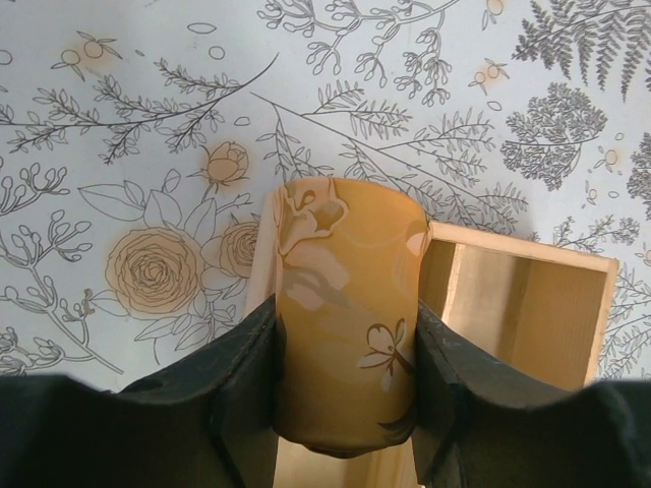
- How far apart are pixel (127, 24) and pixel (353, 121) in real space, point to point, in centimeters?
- ~10.3 centimeters
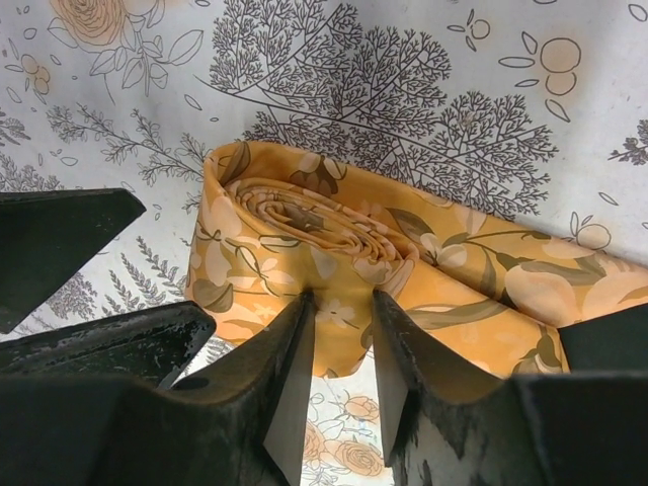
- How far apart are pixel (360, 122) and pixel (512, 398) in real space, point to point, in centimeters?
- ~13.7 centimeters
